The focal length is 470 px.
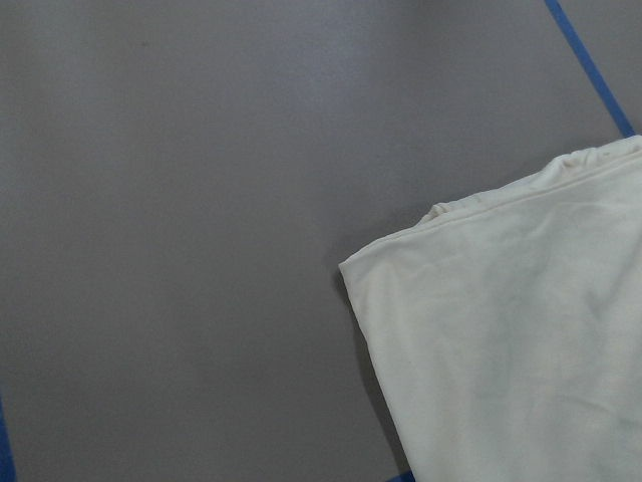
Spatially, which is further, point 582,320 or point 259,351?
point 582,320

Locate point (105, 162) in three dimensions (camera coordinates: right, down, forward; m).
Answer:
(-0.120, -0.046, 0.261)

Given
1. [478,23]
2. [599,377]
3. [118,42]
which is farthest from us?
[478,23]

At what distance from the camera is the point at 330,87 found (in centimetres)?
29.0

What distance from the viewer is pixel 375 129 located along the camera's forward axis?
285mm

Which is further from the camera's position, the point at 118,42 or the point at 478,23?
the point at 478,23

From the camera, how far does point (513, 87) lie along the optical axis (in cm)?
30.5

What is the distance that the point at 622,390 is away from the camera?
25.6 centimetres

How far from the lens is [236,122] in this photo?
0.28 meters

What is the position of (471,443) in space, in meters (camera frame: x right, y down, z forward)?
(0.077, 0.102, 0.239)

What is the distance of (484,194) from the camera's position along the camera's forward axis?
0.28m

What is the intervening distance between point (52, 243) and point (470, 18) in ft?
0.97

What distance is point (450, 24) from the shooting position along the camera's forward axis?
0.31m

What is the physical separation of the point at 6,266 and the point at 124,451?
112 mm

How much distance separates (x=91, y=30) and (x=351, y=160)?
177 mm

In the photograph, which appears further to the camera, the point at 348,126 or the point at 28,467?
the point at 348,126

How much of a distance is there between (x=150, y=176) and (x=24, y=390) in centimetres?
12.4

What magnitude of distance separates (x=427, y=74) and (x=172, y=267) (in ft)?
0.65

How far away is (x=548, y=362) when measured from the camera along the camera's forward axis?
0.842 feet

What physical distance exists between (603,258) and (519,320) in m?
0.07

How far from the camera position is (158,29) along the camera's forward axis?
0.29 m

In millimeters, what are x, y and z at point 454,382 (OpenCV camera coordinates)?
(71, 73, 248)

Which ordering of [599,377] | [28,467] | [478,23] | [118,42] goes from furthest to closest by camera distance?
[478,23], [118,42], [599,377], [28,467]
